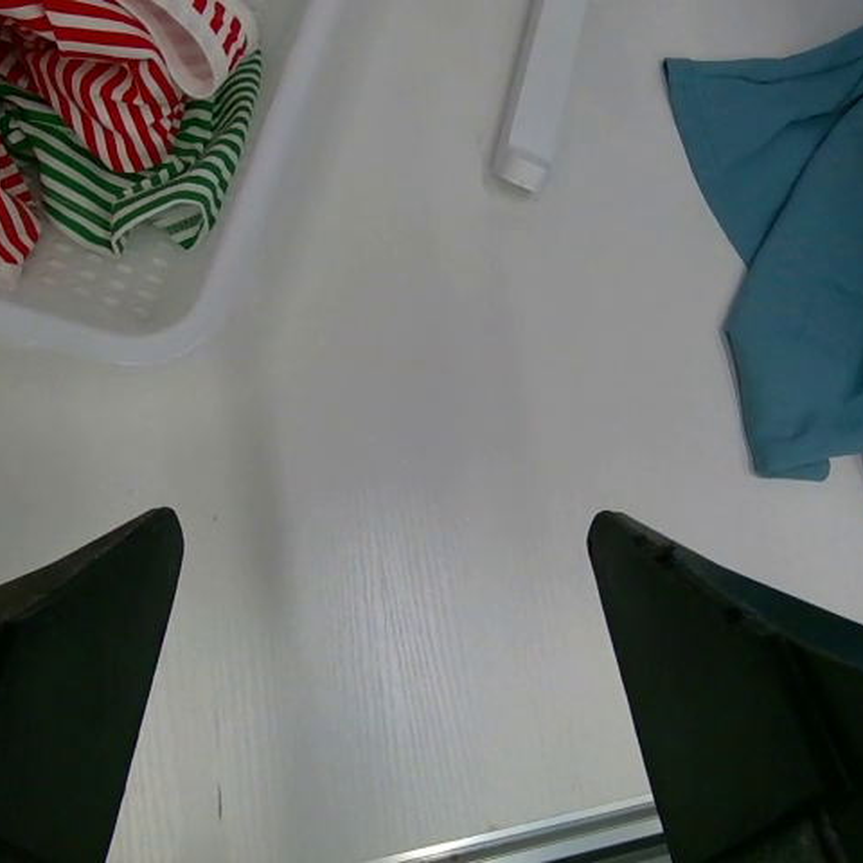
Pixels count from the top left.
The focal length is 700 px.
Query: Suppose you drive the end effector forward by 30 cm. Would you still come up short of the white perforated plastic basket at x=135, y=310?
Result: Nope
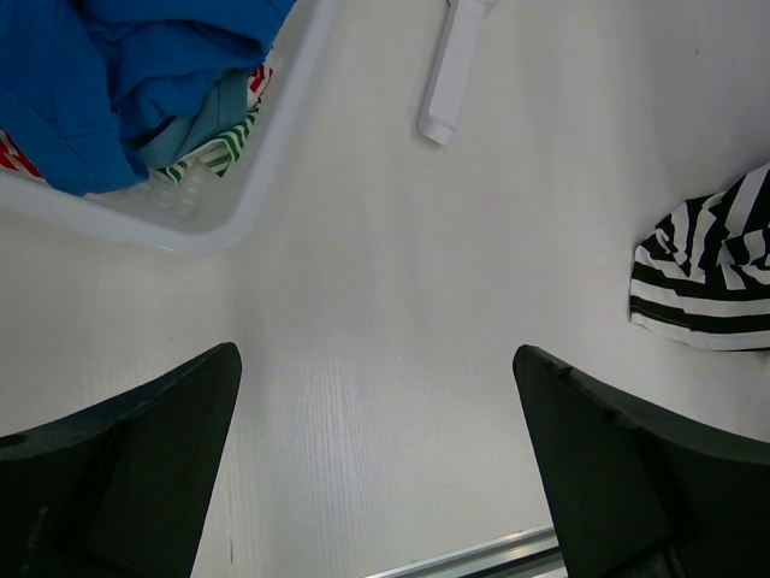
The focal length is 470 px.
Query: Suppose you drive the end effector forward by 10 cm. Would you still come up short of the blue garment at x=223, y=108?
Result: Yep
